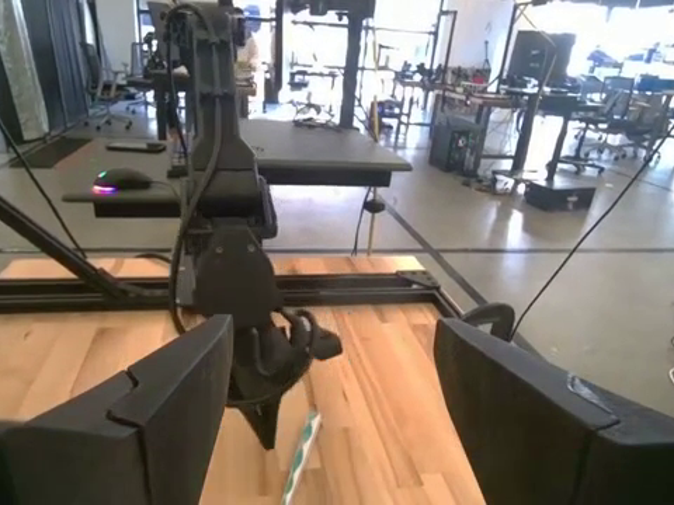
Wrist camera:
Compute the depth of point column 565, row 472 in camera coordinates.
6.5 centimeters
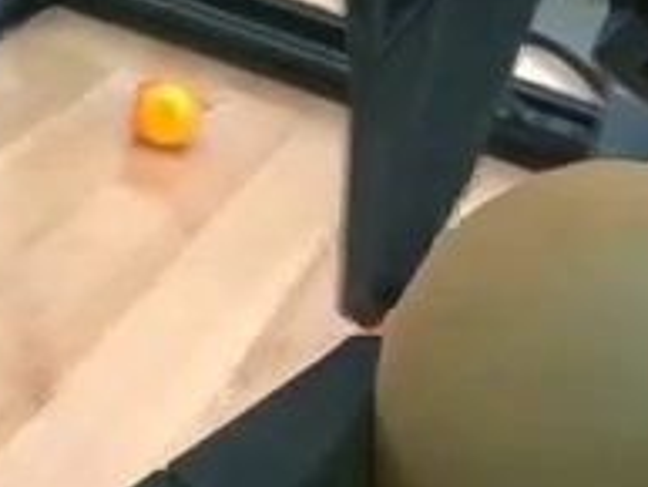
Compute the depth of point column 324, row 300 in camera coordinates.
44.5 centimeters
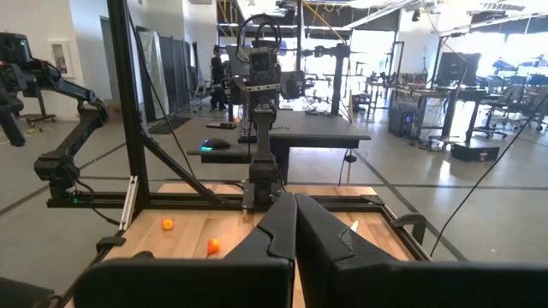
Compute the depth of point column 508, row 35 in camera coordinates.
447.8 centimeters
